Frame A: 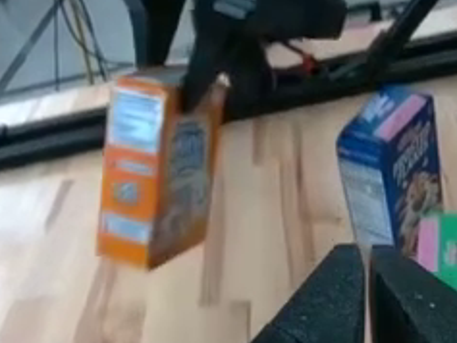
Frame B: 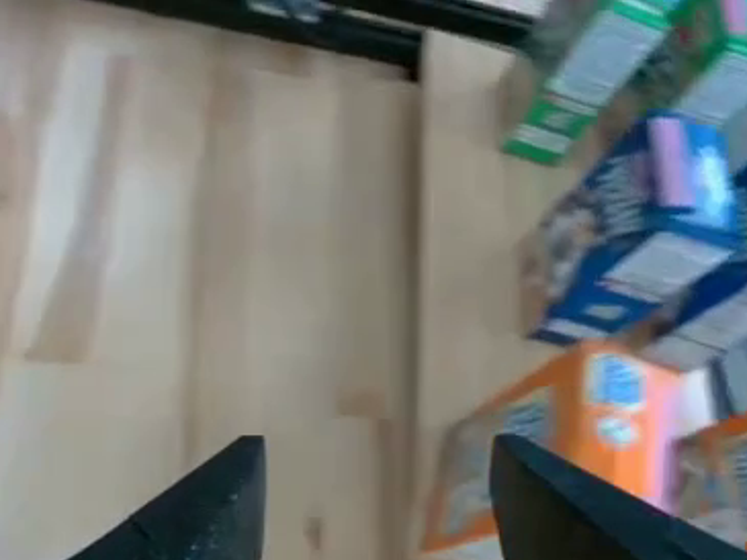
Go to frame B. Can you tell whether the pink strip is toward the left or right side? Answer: right
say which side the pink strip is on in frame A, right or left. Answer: right
